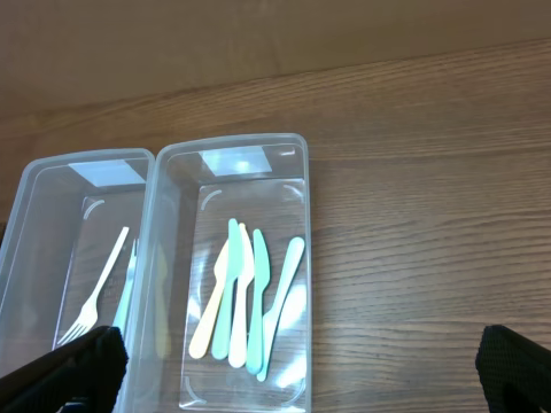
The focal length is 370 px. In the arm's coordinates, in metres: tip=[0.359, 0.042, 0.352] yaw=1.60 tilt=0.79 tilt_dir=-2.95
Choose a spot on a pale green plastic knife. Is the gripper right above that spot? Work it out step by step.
Pale green plastic knife: at (222, 334)
Where the gripper would land: (347, 342)
Error right in the picture ~ -0.151 m
Error up in the picture ~ 0.007 m
Picture right, in the arm's axes = (cos(yaw), sin(yaw)) = (cos(1.60), sin(1.60)) = (-0.029, 1.000)
Picture up, in the arm's axes = (-sin(yaw), cos(yaw)) = (-1.000, -0.029)
Move = error right * picture right + error up * picture up = -0.151 * (-0.029, 1.000) + 0.007 * (-1.000, -0.029) = (-0.003, -0.151) m
Target = tip + move = (0.359, 0.042) + (-0.003, -0.151) = (0.356, -0.109) m
Distance to move = sqrt((-0.003)**2 + (-0.151)**2) = 0.151 m
Lined up (within 0.02 m)? 0.151 >= 0.02, so no
